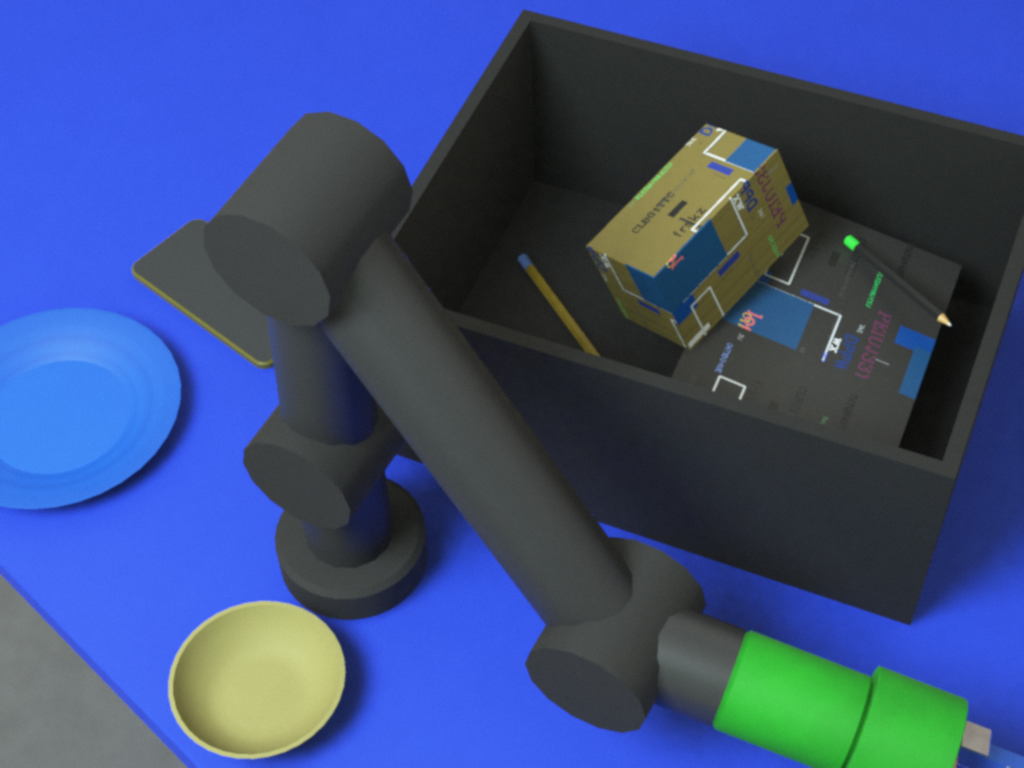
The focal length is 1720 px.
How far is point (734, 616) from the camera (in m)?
1.153
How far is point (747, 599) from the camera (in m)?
1.161
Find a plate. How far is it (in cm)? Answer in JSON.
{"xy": [80, 404], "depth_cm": 127.5}
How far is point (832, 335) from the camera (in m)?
1.199
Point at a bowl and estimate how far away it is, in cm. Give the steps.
Pixel: (256, 679)
Edges: (169, 680), (343, 680)
Size in pixels = 343 - 169 = 174 px
Physical size ≈ 11.2 cm
Distance from the camera = focal length × physical size / size in pixels = 1720 × 11.2 / 174 = 110.7 cm
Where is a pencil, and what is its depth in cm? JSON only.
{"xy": [896, 280], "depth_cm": 121.1}
